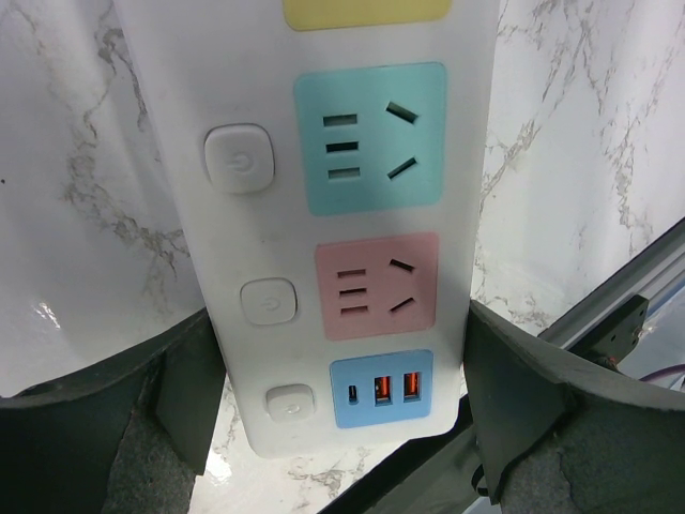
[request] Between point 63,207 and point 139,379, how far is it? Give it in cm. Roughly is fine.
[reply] 6cm.
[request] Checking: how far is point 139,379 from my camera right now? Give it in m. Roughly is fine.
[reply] 0.08m.
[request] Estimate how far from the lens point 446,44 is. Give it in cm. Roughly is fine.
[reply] 9cm.
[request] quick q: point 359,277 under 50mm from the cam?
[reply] No.
